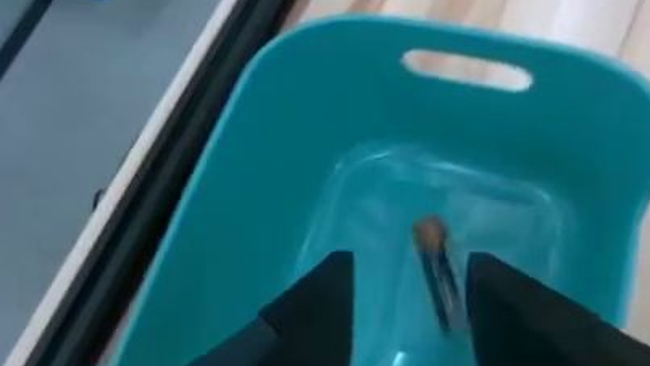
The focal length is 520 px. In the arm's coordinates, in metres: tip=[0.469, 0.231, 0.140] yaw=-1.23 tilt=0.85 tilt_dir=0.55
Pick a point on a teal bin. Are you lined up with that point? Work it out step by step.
Teal bin: at (358, 145)
Spot straight below the gripper: (460, 363)
Offset right in the image ≈ -0.038 m
Offset up in the image ≈ 0.096 m
Image right, in the arm's axes = (cos(yaw), sin(yaw)) = (cos(-1.23), sin(-1.23)) = (0.334, -0.942)
Image up, in the arm's axes = (-sin(yaw), cos(yaw)) = (0.942, 0.334)
Move = offset right * image right + offset up * image up = -0.038 * (0.334, -0.942) + 0.096 * (0.942, 0.334) = (0.078, 0.068) m
New position = tip + move = (0.469, 0.231) + (0.078, 0.068) = (0.547, 0.299) m
Length of the move = sqrt(0.078^2 + 0.068^2) = 0.103 m
Lined up (within 0.02 m)? 0.103 >= 0.02, so no
